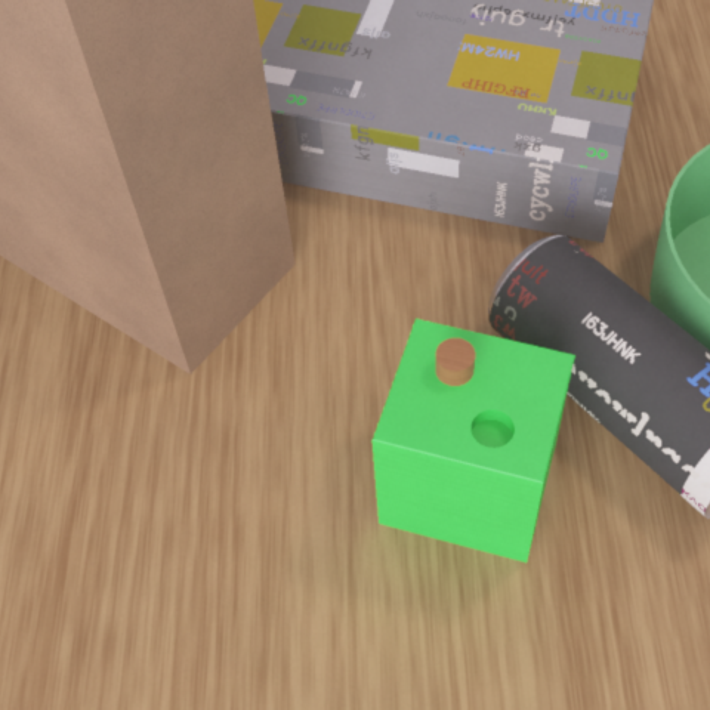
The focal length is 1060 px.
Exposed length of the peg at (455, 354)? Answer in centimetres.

1.0

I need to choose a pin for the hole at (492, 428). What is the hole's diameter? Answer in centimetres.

1.6

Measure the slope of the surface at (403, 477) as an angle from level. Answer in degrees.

90

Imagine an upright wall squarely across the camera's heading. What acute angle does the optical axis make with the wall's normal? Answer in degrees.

56

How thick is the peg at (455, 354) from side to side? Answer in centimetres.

1.5

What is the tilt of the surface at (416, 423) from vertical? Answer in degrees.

90

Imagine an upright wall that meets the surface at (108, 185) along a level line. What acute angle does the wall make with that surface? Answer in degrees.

0

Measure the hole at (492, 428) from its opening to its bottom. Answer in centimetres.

0.7

